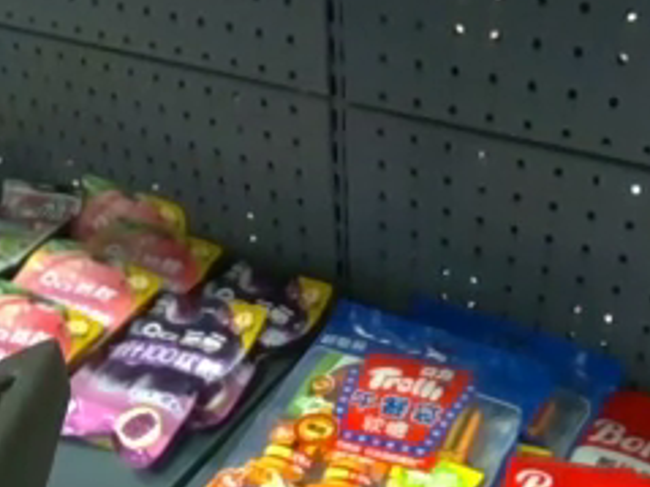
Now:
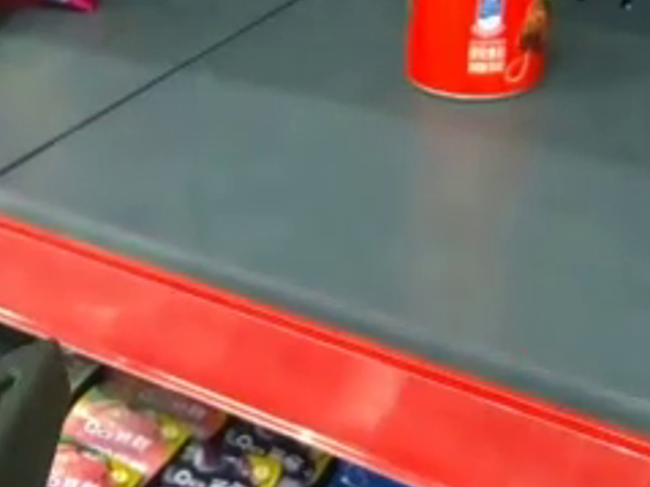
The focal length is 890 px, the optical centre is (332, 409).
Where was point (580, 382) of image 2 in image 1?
out of view
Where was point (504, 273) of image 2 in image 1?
out of view
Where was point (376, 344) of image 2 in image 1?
out of view
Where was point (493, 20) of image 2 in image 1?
out of view
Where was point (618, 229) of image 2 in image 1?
out of view
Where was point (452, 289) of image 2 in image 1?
out of view
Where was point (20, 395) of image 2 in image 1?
on the gripper
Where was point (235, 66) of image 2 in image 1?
out of view
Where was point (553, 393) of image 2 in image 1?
out of view
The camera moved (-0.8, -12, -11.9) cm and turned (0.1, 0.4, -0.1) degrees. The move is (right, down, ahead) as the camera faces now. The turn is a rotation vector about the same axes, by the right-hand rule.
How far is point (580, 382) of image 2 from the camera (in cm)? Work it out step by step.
Same point in image 1: out of view, so can't triangulate
Depth ≈ 26.2 cm
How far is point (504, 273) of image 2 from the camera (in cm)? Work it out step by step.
Same point in image 1: out of view, so can't triangulate
Depth ≈ 30.6 cm
